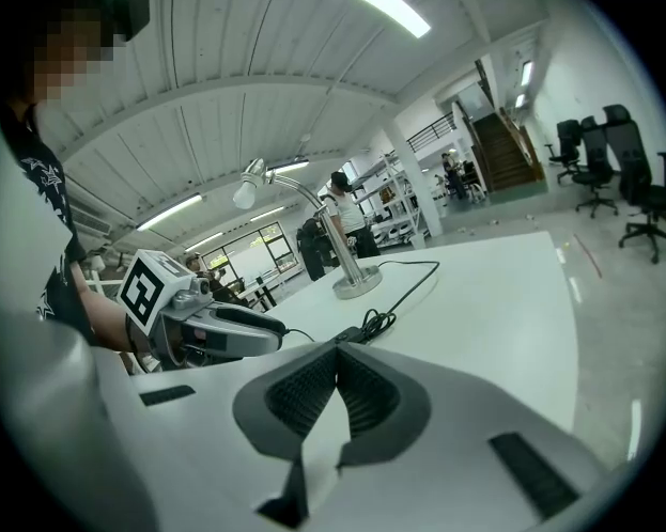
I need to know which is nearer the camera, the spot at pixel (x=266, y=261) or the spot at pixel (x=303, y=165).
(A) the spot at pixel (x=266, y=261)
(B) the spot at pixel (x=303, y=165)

(B)

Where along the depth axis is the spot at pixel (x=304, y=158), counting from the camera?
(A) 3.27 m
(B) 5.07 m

(A)

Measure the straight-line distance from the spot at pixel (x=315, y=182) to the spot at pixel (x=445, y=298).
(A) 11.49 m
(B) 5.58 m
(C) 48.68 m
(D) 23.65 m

(B)

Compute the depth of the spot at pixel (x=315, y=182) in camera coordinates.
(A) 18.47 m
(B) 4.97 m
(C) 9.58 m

(B)

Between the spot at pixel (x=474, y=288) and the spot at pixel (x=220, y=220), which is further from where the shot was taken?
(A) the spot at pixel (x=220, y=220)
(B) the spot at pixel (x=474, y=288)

(A)

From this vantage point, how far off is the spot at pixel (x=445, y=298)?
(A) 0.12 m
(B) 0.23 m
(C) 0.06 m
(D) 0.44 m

(B)

